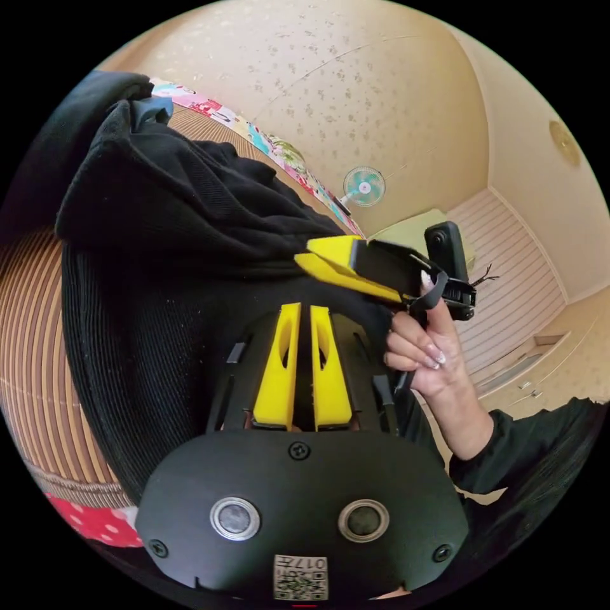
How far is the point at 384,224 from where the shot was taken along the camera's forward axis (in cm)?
176.7

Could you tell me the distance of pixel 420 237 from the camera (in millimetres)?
1651

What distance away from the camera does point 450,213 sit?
164.8 centimetres

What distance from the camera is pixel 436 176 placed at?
1219mm

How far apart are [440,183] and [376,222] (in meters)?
0.893

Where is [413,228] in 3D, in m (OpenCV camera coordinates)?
(1.186, -0.937, 1.696)

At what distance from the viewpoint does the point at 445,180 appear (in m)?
1.241

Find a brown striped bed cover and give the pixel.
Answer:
[32, 330]

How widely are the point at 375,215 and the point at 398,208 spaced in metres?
0.296

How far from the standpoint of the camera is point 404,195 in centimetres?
144.9

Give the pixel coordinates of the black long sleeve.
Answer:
[190, 210]

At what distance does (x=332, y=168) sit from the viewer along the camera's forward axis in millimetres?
1145

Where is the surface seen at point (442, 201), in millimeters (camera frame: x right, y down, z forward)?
(1586, -1295, 1519)

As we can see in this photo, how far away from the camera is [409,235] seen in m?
1.703

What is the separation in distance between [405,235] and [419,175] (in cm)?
67.9

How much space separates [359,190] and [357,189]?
1.6 centimetres

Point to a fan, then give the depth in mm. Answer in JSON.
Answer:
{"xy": [364, 186], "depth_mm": 1100}
